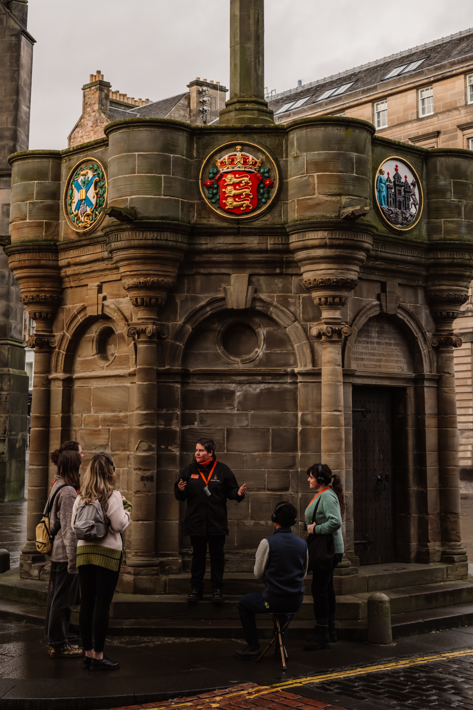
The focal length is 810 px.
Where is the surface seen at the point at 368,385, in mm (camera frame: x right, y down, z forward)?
(1787, 417, 10973)

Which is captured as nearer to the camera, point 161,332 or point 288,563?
point 288,563

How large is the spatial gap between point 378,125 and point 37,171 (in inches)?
1326

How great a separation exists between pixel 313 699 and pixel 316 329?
15.0 feet

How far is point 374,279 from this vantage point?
10.8 m

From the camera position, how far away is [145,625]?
29.2ft

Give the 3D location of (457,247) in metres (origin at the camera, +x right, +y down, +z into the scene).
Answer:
(3.05, -1.48, 11.18)

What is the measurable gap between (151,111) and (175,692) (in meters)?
48.1

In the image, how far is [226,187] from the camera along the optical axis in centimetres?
1020

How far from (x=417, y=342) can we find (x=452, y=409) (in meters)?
1.07

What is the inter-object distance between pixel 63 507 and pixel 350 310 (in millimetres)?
4529

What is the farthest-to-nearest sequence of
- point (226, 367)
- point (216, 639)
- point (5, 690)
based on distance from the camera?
point (226, 367) → point (216, 639) → point (5, 690)

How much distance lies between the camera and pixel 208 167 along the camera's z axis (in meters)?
10.2

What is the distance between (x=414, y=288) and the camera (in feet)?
37.2

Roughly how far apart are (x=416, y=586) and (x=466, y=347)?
27371 mm

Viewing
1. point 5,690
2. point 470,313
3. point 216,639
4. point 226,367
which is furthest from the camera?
point 470,313

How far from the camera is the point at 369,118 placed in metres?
42.4

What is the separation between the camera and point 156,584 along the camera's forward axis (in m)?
9.68

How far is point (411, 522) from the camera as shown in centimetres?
1107

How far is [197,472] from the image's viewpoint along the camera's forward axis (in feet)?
31.0

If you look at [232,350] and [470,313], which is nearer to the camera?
[232,350]

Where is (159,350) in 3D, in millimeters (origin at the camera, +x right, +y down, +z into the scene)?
(-967, -56, 10182)
